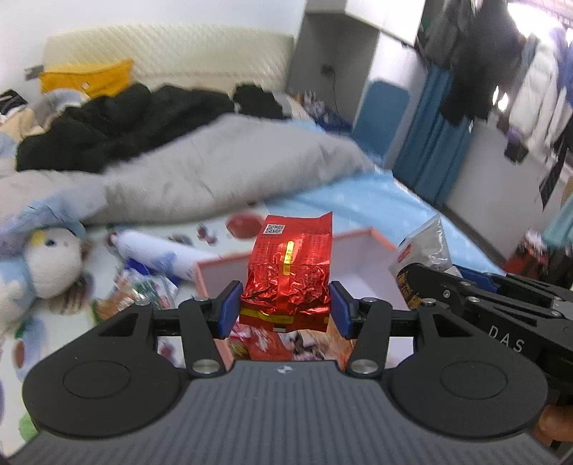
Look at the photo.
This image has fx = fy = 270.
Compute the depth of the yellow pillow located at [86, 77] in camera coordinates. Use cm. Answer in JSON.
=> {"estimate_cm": 107.4}
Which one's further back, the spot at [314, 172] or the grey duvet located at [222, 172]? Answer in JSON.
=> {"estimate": "spot at [314, 172]"}
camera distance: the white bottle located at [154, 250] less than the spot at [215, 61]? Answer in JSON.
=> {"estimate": true}
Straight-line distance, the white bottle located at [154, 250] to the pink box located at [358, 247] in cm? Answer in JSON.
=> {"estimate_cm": 37.9}
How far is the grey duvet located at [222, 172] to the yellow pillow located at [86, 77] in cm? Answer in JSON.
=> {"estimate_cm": 134.9}
